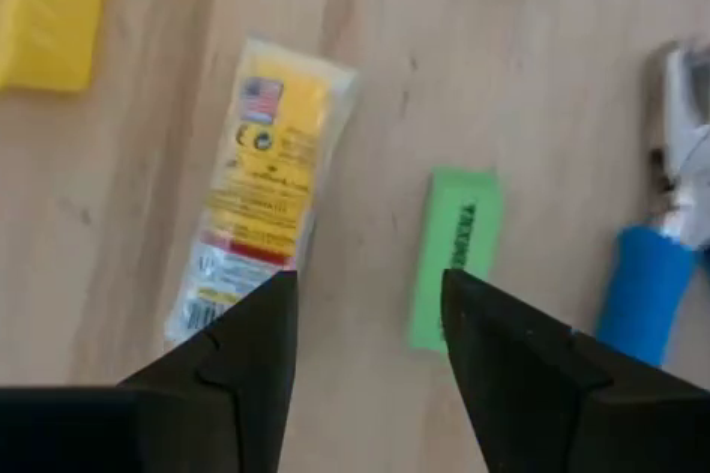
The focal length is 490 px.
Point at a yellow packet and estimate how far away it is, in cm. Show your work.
Position in the image: (260, 179)
Edge pixels: (208, 191), (312, 220)
Span in pixels = sqrt((312 - 208)**2 + (220 - 191)**2) = 108 px
Physical span ~ 3.2 cm
Distance from the camera = focal length * physical span / span in pixels = 490 * 3.2 / 108 = 14.5 cm
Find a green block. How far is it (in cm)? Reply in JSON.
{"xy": [455, 256], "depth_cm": 15.7}
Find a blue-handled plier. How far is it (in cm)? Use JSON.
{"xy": [703, 248], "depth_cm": 15.4}
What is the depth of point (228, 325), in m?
0.076
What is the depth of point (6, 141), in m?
0.165
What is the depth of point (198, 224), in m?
0.147
